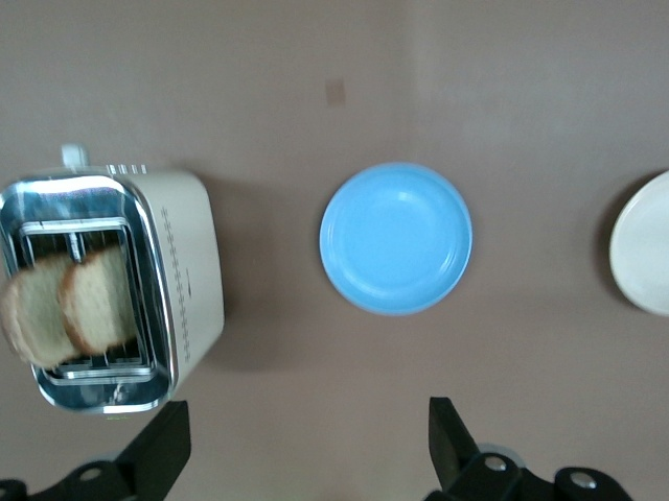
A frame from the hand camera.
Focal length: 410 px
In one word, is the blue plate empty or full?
Empty
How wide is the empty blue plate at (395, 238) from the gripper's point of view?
Maybe 20.1cm.
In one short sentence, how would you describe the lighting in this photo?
The lighting is soft and somewhat dim, with gentle shadows.
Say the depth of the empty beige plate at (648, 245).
Maybe 52.9cm.
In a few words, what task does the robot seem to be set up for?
Handling bread at a toaster
